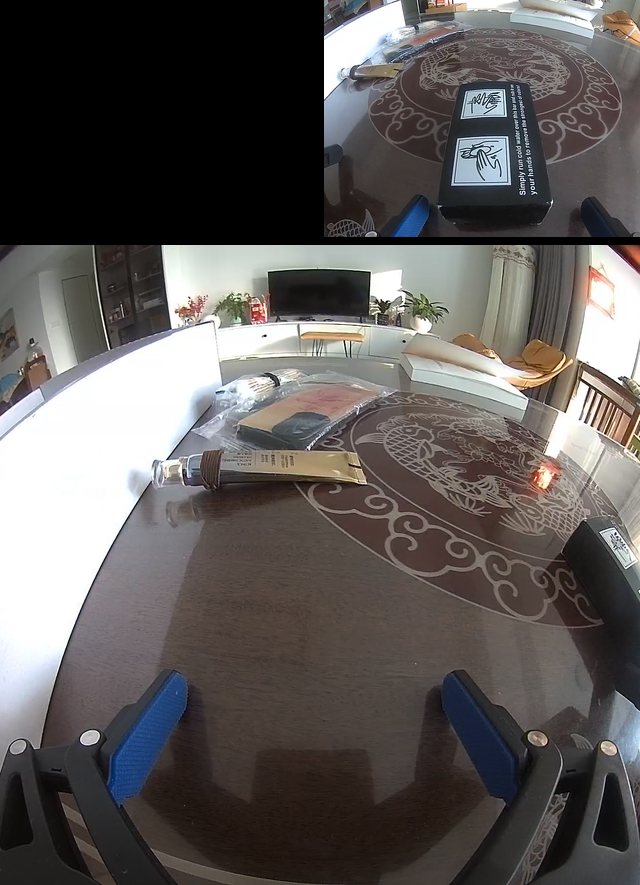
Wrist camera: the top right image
Quick one: is the black box at <494, 146> under 30 mm wide? (Y/N)
N
Looking at this photo, what's the depth of the black box at <494, 146>? (in mm) Number only.
102
